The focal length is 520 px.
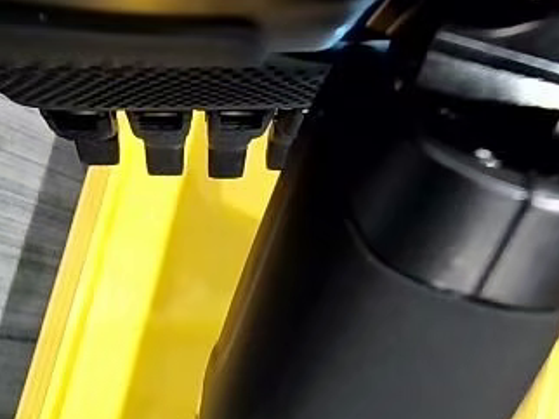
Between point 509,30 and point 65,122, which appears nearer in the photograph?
point 509,30

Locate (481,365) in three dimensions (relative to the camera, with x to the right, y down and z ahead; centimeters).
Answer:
(2.8, 2.2, 7.8)

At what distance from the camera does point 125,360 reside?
51.5 centimetres

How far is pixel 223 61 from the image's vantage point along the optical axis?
7.1 centimetres

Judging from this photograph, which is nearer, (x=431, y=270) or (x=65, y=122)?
(x=431, y=270)

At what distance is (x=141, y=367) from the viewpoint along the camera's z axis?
20.97 inches

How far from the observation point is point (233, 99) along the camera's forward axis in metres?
0.10

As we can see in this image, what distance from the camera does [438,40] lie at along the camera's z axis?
6.6 cm

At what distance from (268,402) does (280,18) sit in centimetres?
5.9

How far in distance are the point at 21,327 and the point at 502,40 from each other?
66.1 cm

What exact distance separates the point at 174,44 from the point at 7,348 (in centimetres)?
64.7

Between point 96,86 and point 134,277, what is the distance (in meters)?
0.45

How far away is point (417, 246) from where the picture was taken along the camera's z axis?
7.0 centimetres

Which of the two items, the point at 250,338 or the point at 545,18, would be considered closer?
the point at 545,18

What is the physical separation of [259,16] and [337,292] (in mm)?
38

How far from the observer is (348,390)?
8.1 cm

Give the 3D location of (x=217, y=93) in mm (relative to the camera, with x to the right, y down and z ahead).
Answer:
(-12, -22, 97)

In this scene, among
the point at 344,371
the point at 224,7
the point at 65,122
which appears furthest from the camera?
the point at 65,122

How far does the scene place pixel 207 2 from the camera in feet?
0.19

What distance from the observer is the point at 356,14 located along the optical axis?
0.06 m

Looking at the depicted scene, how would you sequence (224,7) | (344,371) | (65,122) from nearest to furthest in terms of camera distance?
(224,7)
(344,371)
(65,122)

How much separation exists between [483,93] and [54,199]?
2.081 ft

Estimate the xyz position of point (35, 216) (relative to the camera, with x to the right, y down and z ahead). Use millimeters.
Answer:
(-299, 9, 609)
